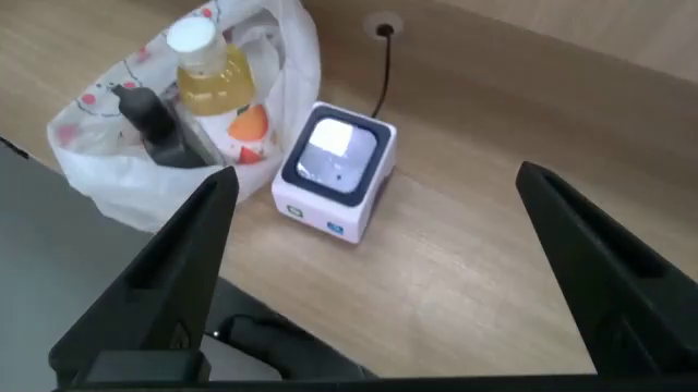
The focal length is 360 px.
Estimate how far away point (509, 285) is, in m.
0.358
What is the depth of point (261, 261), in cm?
37.0
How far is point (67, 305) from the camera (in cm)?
104.2
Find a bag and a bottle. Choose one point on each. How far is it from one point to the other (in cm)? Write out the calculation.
Bag: pixel (139, 191), depth ≈ 33.3 cm
Bottle: pixel (170, 148), depth ≈ 32.3 cm
Difference in the image plane ≈ 5.2 cm
Depth difference = 33.3 - 32.3 = 1.0 cm
Distance = √(difference in the image plane² + depth difference²) = √(5.2² + 1.0²) = 5.3 cm
